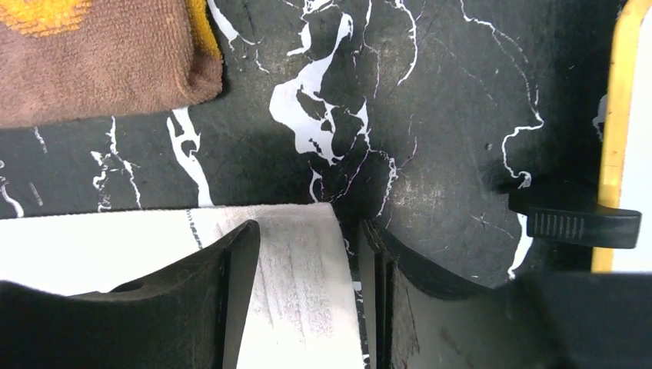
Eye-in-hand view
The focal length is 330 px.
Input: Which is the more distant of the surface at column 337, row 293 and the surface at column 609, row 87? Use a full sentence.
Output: Of the surface at column 337, row 293 and the surface at column 609, row 87, the camera is farther from the surface at column 337, row 293.
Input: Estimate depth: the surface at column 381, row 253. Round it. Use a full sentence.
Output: Seen from the camera, the surface at column 381, row 253 lies at a depth of 10 centimeters.
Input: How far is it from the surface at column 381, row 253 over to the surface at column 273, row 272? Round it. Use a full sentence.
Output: The vector from the surface at column 381, row 253 to the surface at column 273, row 272 has a length of 8 centimeters.
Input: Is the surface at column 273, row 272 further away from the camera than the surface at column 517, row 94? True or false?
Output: True.
